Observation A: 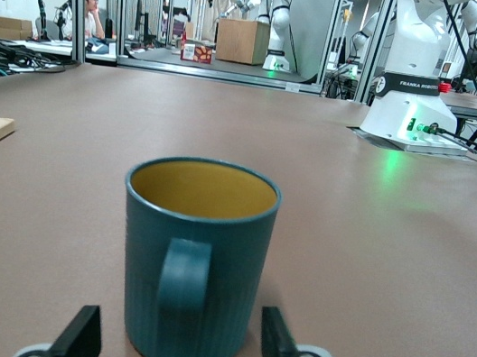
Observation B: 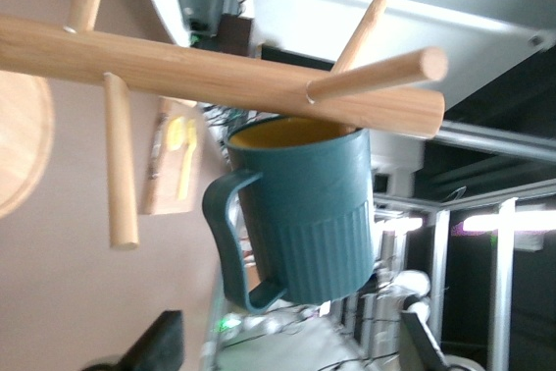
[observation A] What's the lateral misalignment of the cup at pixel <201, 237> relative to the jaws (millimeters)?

About 9 mm right, I think.

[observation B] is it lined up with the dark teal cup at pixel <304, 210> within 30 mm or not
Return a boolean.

False

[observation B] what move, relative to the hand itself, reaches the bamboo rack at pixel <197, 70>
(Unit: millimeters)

Travel 43 mm left, 109 mm up and 16 mm forward.

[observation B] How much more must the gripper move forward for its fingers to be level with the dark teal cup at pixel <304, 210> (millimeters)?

It's 17 mm.

